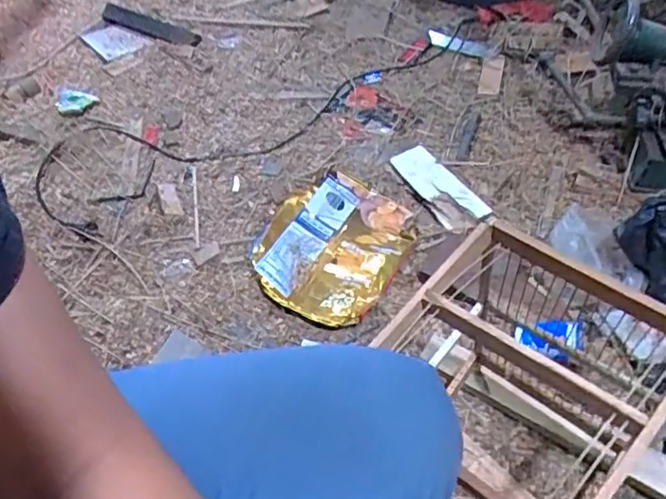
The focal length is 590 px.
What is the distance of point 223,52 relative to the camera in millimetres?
1347

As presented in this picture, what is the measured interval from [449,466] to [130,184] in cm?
86.9

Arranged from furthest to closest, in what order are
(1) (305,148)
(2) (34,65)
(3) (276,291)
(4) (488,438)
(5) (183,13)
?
(5) (183,13) → (2) (34,65) → (1) (305,148) → (3) (276,291) → (4) (488,438)

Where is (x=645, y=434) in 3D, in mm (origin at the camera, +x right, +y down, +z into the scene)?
(231, 137, 434)

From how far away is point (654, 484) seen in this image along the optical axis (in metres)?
0.745

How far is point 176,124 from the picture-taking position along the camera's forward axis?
119.3cm

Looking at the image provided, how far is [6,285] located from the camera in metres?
0.247

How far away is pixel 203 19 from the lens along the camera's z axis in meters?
1.408

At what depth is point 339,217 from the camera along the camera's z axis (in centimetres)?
102.9

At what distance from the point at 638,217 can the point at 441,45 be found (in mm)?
692

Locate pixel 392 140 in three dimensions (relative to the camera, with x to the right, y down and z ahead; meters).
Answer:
(0.118, -0.216, 1.168)

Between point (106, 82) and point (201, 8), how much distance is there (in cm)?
32.0

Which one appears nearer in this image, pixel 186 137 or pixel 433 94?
pixel 186 137

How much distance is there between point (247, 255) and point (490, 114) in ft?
1.983

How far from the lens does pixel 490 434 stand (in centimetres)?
81.4

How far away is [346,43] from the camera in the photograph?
4.303 feet

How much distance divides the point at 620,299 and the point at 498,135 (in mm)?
762

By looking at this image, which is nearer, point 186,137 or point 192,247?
point 192,247

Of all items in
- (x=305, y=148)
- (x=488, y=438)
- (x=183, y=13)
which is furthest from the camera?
(x=183, y=13)

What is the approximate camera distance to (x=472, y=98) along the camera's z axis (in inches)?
49.55

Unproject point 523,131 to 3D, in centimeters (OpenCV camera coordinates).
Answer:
(39.0, -24.2, 120.7)

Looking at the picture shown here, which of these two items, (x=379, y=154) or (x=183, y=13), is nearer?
(x=379, y=154)

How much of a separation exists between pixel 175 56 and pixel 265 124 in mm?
297
